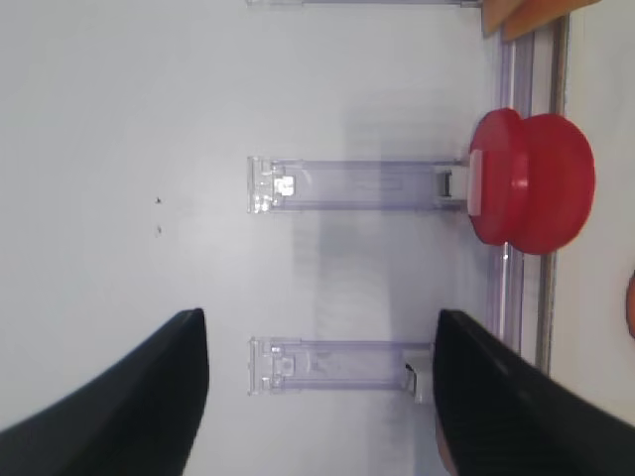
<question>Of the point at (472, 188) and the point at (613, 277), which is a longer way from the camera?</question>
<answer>the point at (613, 277)</answer>
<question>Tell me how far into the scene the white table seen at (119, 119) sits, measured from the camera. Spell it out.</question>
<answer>thirty-three centimetres</answer>
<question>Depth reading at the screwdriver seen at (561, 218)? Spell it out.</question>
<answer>no screwdriver in view</answer>
